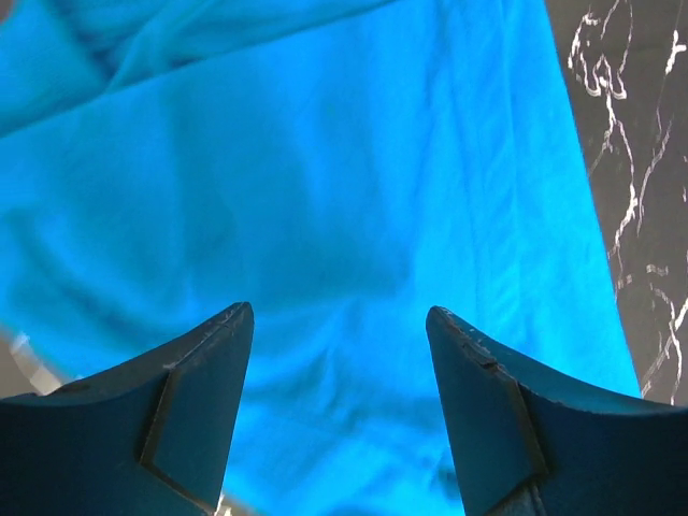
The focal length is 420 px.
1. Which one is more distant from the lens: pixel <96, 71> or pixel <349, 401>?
pixel <349, 401>
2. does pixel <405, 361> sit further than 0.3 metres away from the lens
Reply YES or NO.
NO.
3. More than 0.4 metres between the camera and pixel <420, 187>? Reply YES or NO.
NO.
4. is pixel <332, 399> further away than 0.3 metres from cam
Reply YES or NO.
NO.
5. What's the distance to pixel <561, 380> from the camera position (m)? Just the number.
0.084
